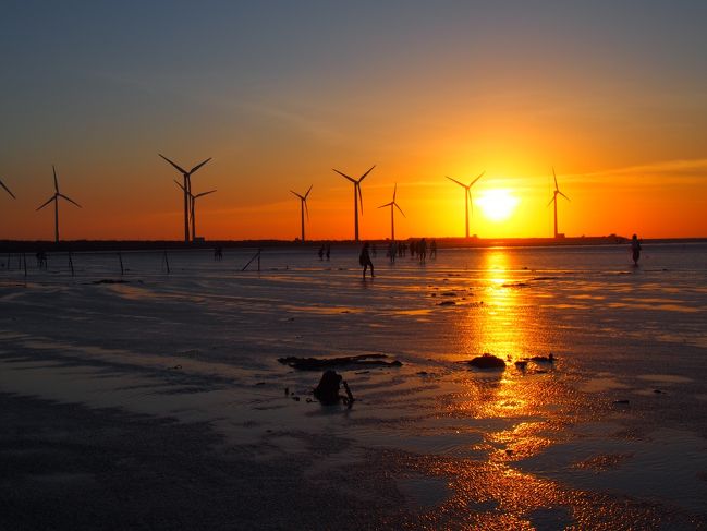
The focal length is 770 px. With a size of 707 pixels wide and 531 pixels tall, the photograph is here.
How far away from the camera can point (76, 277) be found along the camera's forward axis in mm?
51580

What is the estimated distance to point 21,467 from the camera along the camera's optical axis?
719 centimetres

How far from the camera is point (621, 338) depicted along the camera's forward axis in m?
16.1

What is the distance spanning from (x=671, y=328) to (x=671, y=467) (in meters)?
11.7

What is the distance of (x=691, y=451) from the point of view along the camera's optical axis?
7424 mm

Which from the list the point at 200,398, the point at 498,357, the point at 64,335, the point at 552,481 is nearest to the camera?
the point at 552,481

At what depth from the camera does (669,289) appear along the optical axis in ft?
106

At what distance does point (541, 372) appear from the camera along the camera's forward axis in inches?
472

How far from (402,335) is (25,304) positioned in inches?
659

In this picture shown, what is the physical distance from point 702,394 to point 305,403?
520 cm

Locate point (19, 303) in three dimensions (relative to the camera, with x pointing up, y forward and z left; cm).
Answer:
(-141, 2840, 1237)

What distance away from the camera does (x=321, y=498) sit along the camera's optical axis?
6242mm

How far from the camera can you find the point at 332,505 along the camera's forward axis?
6090 millimetres

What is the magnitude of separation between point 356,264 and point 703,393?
217 feet

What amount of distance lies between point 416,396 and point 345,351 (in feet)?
14.4

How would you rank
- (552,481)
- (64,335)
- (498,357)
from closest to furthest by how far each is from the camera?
(552,481) → (498,357) → (64,335)

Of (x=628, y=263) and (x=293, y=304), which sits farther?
(x=628, y=263)

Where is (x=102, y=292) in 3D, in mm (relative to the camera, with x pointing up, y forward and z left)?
(-1217, 34273, 11182)

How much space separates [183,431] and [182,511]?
2675mm

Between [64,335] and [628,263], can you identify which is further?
[628,263]

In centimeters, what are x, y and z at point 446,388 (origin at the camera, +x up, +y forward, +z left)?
(-173, 1078, -130)

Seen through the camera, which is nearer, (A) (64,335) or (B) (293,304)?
(A) (64,335)

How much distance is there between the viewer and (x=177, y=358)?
14.0m
